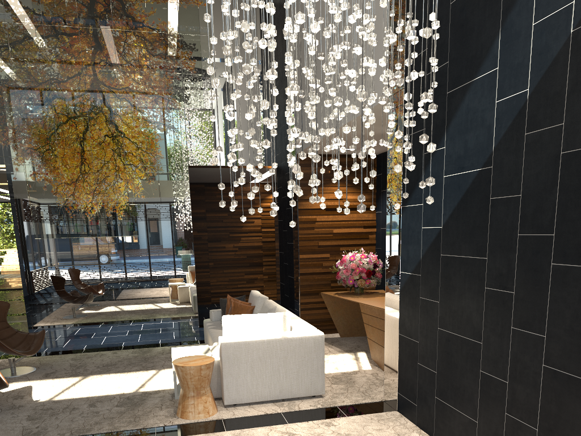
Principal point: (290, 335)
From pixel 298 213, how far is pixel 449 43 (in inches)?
169

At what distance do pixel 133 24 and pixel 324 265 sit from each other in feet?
14.3

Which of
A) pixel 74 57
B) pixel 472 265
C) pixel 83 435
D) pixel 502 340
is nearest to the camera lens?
pixel 502 340

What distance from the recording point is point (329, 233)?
769 cm

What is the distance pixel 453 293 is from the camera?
11.6 ft

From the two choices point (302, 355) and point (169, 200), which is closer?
point (302, 355)

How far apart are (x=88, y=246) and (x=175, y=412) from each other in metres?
4.69

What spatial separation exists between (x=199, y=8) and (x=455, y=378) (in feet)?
21.6

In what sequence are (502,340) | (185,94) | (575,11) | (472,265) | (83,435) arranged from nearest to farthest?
1. (575,11)
2. (502,340)
3. (472,265)
4. (83,435)
5. (185,94)

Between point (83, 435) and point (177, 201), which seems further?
point (177, 201)

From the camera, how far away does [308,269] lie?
771cm

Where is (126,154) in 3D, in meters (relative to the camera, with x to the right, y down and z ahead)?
(-2.41, -2.65, 7.18)

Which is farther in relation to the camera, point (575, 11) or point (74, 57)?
point (74, 57)

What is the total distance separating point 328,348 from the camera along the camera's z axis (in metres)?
7.06

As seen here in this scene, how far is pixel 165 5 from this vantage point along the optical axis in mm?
6925

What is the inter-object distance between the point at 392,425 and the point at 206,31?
20.7 ft

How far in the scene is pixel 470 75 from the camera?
3152 mm

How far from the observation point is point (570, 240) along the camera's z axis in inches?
97.3

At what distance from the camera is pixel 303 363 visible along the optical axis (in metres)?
4.85

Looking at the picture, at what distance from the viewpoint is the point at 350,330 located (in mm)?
7730

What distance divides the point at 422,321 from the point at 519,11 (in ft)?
6.97

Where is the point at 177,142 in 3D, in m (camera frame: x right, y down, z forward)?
(-1.69, -2.89, 7.32)

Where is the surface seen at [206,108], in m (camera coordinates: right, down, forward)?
(-1.40, -3.80, 8.17)
